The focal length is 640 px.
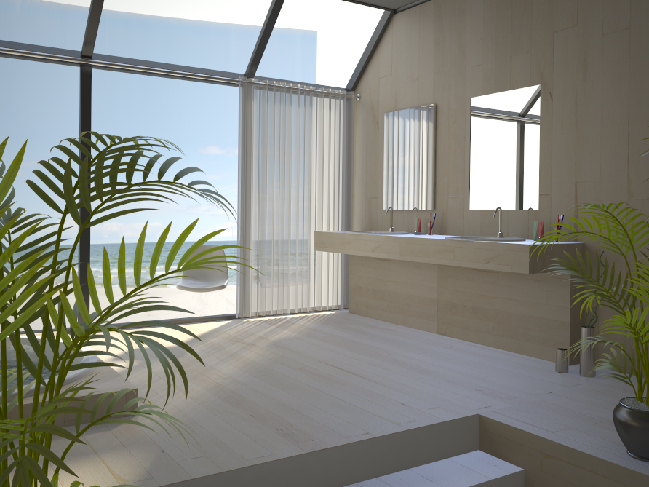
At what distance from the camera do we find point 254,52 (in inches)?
215

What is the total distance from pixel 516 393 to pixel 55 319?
106 inches

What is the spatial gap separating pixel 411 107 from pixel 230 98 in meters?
10.9

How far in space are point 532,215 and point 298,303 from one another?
2.34 metres

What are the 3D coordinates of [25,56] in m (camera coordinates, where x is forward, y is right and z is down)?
(4.64, -2.18, -1.36)

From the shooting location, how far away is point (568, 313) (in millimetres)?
4088

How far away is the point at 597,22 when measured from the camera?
400 centimetres

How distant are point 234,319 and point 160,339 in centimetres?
100

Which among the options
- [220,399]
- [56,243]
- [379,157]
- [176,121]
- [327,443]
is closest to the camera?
[56,243]

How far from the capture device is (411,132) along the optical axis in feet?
18.0

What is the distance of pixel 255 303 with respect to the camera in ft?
18.6

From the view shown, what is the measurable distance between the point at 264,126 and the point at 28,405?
3413mm

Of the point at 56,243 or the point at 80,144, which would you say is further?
the point at 80,144

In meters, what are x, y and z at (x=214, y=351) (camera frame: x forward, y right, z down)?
(4.39, -0.74, 0.73)

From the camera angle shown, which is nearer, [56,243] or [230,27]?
[56,243]

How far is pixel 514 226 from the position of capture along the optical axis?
4604 millimetres

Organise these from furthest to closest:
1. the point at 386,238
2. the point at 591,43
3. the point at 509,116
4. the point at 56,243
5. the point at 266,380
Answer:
the point at 386,238
the point at 509,116
the point at 591,43
the point at 266,380
the point at 56,243

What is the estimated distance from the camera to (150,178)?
15.2m

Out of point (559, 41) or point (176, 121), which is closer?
point (559, 41)

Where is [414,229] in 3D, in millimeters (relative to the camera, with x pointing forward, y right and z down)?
(5507, 768, -119)

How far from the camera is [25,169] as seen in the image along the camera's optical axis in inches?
553

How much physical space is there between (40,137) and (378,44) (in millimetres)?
10729

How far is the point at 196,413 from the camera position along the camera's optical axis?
3.06 m
